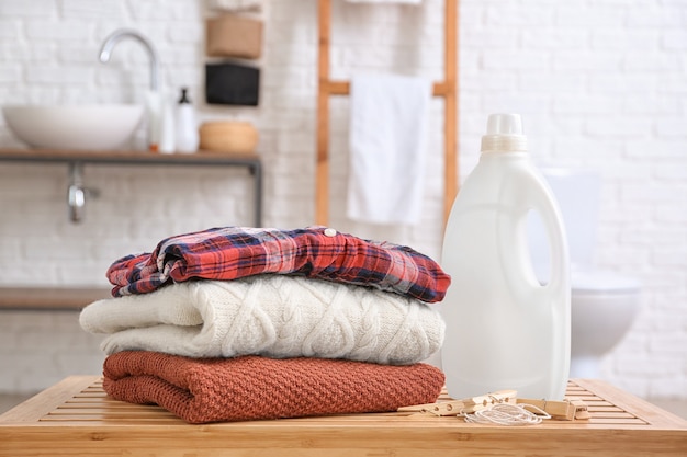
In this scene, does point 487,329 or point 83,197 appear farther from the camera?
point 83,197

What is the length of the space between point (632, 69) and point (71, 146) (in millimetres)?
1926

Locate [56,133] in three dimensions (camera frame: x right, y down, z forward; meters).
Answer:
(-0.87, -0.29, 2.79)

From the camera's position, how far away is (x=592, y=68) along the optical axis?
3.25m

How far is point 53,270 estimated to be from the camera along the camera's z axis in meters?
3.11

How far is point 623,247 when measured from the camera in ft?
10.6

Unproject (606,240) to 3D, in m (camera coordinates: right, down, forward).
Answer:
(0.92, 0.04, 3.23)

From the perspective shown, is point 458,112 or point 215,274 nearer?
point 215,274

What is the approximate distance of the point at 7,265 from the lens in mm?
3094

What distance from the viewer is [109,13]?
3.14 m

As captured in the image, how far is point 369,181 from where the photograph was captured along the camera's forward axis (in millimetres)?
2998

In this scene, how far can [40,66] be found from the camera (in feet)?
10.3

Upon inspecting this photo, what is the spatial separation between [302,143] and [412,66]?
0.47m

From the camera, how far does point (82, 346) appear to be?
311 cm

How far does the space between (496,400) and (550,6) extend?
2639 millimetres

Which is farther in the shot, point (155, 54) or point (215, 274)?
point (155, 54)

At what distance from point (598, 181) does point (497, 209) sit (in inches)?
87.1

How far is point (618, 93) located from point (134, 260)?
262 cm

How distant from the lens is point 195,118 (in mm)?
3164

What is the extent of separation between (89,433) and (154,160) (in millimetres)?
2174

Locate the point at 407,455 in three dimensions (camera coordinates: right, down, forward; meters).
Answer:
(0.05, 0.19, 0.78)
